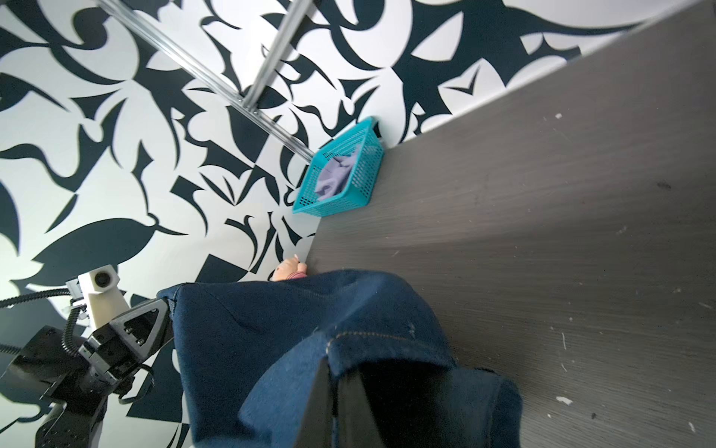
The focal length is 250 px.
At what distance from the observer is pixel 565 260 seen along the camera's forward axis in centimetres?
31.6

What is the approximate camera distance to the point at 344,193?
659 millimetres

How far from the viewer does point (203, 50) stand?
2.439 feet

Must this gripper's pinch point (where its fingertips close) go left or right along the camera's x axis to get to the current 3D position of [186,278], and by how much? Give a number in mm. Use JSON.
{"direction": "left", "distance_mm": 467}

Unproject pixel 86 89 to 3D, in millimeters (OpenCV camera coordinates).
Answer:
(-670, -337, 655)

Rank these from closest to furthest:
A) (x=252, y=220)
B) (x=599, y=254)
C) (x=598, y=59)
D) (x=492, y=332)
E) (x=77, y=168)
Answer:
(x=599, y=254) < (x=492, y=332) < (x=598, y=59) < (x=77, y=168) < (x=252, y=220)

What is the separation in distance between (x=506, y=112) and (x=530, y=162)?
13.8 cm

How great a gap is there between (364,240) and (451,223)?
9.96 inches

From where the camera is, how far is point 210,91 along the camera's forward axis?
2.739ft

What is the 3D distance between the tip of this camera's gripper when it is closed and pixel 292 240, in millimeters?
884

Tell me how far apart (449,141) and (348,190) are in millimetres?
266

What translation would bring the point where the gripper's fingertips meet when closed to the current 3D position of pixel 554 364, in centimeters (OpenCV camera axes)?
(23.9, 9.5, 18.7)

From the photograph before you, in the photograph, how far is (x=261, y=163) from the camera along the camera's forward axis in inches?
36.01

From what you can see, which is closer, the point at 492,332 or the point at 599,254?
the point at 599,254

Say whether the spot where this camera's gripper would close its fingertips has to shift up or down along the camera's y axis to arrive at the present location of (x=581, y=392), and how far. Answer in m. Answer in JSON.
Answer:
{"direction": "down", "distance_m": 0.109}

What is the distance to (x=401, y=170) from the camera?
68.6cm

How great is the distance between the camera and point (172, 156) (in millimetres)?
755

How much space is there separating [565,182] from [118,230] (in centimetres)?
96.9

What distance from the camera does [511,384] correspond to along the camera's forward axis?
0.286ft

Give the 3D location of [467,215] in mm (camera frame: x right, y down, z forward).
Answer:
(227, -18, 458)

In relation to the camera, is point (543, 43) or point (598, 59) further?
point (543, 43)

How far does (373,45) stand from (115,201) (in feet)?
2.483

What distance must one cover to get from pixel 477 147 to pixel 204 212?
0.773 m

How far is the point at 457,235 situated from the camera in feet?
1.492

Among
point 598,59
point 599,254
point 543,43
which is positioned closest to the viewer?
point 599,254

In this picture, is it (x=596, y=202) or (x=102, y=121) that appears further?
(x=102, y=121)

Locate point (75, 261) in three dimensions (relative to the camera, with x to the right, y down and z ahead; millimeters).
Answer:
(-658, 80, 615)
